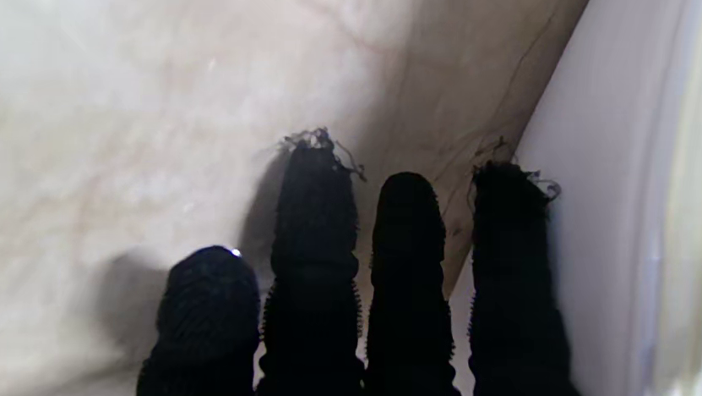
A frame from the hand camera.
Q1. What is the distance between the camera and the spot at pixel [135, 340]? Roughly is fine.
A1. 4 inches

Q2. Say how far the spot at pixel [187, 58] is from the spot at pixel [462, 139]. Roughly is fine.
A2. 4 inches

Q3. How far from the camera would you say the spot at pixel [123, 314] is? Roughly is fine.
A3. 4 inches

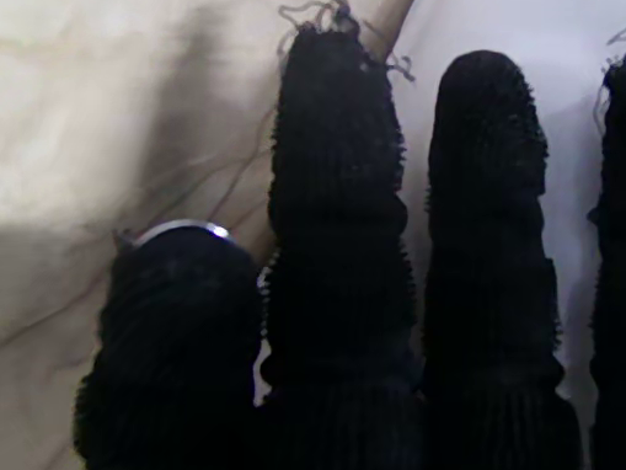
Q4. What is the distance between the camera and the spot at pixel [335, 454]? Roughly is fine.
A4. 3 inches

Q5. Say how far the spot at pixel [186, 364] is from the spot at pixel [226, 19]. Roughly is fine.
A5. 2 inches

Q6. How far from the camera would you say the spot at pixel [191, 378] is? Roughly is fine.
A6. 4 inches

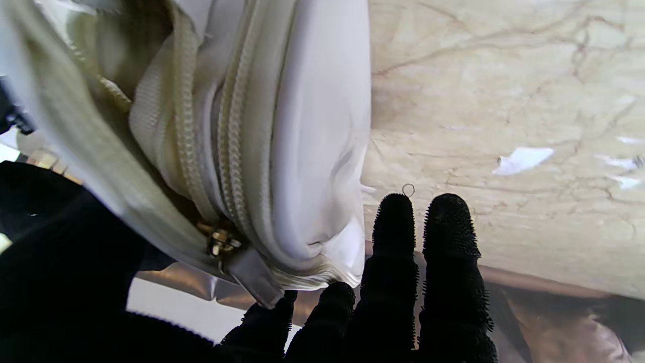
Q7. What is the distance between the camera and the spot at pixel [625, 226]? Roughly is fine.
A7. 11 inches

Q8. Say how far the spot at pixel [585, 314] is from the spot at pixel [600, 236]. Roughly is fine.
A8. 14 inches

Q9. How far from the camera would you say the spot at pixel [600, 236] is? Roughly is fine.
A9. 12 inches

